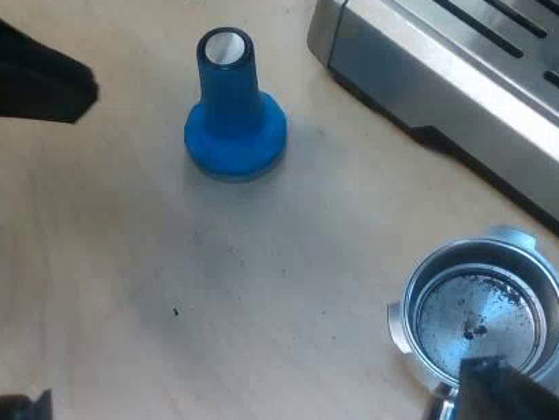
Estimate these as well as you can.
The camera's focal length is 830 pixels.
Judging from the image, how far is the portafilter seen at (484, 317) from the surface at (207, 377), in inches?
4.8 in
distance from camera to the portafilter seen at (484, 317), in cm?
32.2 cm
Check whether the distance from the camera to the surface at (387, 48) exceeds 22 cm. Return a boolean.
true
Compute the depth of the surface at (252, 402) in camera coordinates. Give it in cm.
35.5 cm
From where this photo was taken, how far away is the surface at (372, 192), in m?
0.406 m
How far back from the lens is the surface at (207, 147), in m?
0.404 m
